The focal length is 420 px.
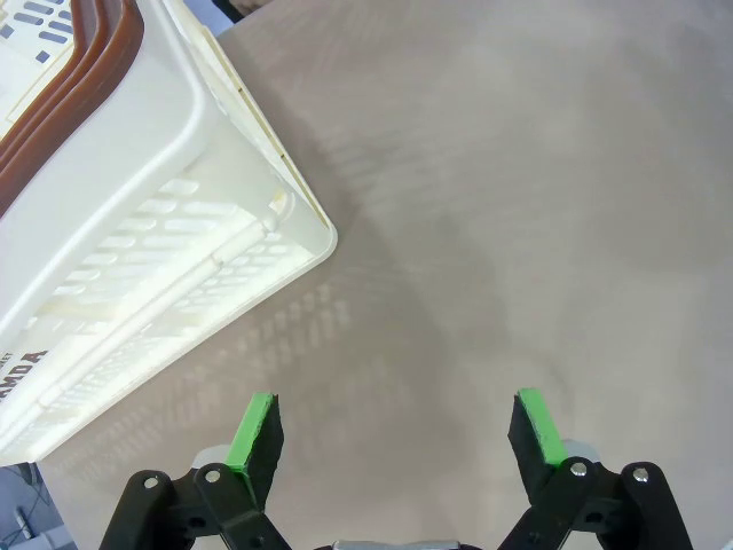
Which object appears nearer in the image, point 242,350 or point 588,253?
point 588,253

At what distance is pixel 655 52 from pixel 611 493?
13.29 inches

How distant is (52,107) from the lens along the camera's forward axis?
6.8cm

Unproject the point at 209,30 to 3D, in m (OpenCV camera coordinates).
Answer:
(-0.137, -0.220, 0.299)

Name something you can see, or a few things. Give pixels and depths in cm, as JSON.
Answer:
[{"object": "table", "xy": [514, 173], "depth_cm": 25.0}, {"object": "basket", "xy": [173, 229], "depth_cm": 14.6}]

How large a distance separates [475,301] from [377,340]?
64mm

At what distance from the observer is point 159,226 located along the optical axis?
0.138 m

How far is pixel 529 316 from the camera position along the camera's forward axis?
0.238 m

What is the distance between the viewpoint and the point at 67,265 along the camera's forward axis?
0.362 feet

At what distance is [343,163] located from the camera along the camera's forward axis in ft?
0.892

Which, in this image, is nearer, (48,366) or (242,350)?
(48,366)

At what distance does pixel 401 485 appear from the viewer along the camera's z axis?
0.238 meters

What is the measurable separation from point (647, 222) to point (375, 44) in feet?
0.771

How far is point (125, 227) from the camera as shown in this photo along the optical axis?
0.126 metres

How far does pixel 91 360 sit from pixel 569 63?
36.9 cm

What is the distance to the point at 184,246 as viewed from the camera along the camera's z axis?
0.160 m

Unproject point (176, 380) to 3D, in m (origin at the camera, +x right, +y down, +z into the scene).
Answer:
(-0.136, 0.072, 0.274)

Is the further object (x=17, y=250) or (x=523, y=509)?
(x=523, y=509)
